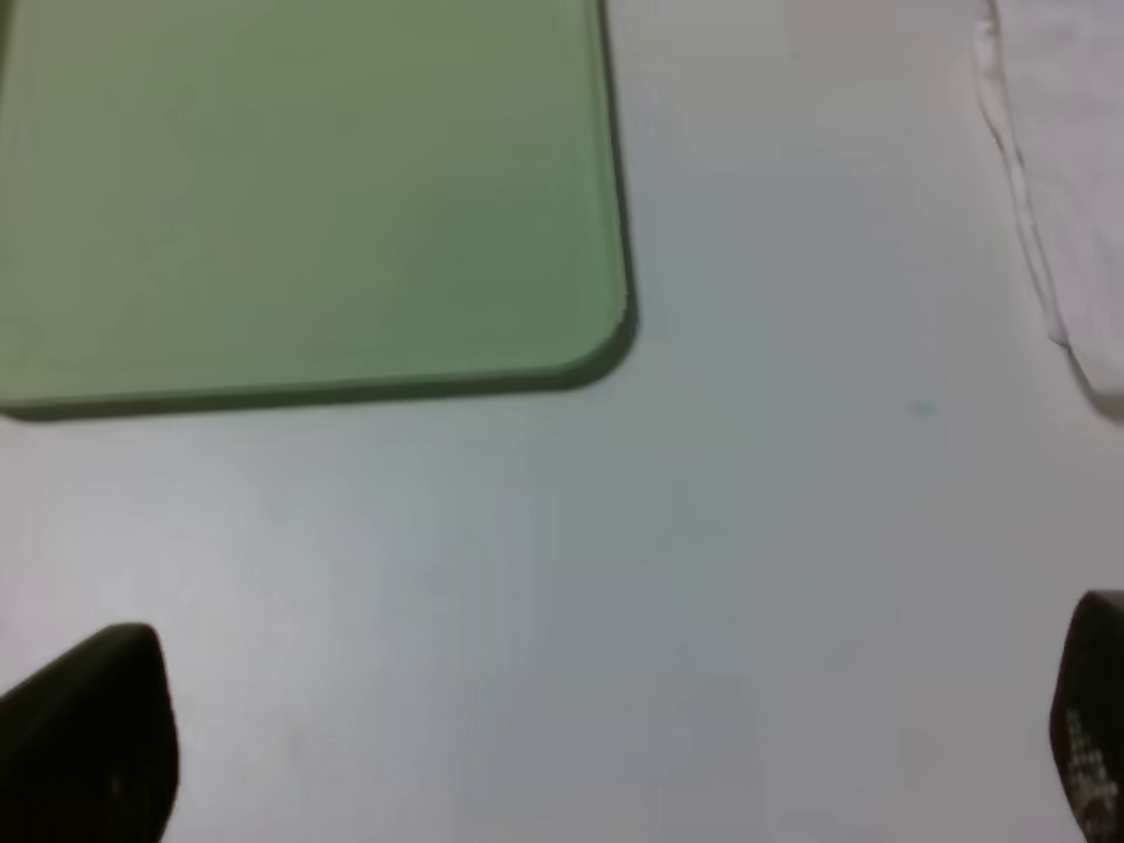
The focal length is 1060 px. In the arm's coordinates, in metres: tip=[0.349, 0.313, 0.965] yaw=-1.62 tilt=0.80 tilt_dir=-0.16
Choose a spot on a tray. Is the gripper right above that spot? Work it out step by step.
Tray: pixel (315, 195)
Going straight down, the gripper lands at: (494, 805)
Gap right in the image ≈ -0.077 m
Gap up in the image ≈ 0.231 m
Image right, in the arm's axes = (cos(yaw), sin(yaw)) = (cos(-1.62), sin(-1.62)) = (-0.049, -0.999)
Image up, in the arm's axes = (-sin(yaw), cos(yaw)) = (0.999, -0.049)
Move = gap right × image right + gap up × image up = -0.077 × (-0.049, -0.999) + 0.231 × (0.999, -0.049) = (0.235, 0.066) m
New position = tip + move = (0.349, 0.313) + (0.235, 0.066) = (0.584, 0.379) m
Length of the move = √(0.235² + 0.066²) = 0.244 m
Lined up (within 0.02 m)? 0.244 ≥ 0.02, so no
